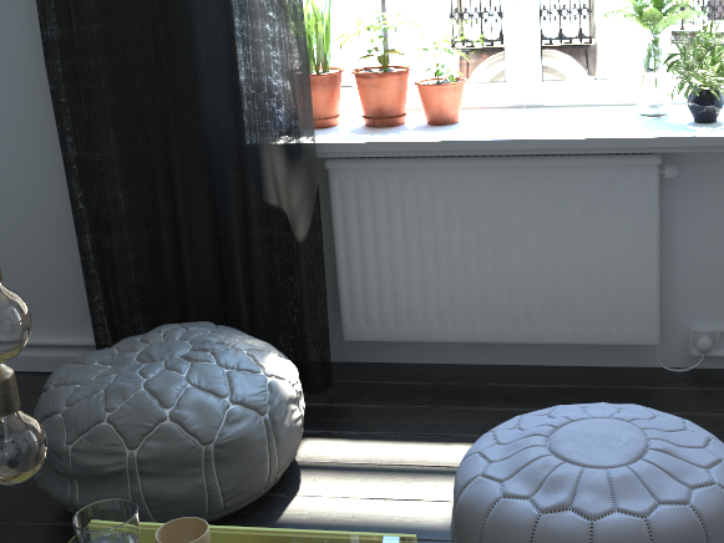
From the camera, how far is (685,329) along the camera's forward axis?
3327mm

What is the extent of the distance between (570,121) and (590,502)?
160 centimetres

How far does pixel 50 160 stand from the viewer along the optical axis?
3.55 metres

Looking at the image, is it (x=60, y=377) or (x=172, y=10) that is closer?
(x=60, y=377)

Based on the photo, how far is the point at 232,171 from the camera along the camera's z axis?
10.6 feet

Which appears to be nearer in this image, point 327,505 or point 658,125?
point 327,505

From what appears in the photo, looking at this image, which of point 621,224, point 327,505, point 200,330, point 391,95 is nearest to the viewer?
point 327,505

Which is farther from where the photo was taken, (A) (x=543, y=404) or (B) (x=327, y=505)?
(A) (x=543, y=404)

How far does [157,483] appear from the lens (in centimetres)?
263

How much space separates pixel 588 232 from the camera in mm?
3209

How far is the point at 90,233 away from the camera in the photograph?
344 cm

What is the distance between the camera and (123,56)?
3.22 metres

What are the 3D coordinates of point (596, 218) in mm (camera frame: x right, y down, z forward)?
(692, -156, 3193)

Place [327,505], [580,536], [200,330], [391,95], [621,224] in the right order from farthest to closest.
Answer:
[391,95]
[621,224]
[200,330]
[327,505]
[580,536]

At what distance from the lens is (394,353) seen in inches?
142

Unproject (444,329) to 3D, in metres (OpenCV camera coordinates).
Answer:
(0.26, 0.18, 3.43)

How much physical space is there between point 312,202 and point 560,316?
83cm

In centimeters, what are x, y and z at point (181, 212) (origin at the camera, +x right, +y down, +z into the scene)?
(-53, -18, 332)

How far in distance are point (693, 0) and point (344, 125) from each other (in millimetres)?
1177

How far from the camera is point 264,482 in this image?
9.10 ft

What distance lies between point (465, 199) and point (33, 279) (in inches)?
57.7

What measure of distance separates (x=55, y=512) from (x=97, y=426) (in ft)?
1.26

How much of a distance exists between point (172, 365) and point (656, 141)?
1.44 metres
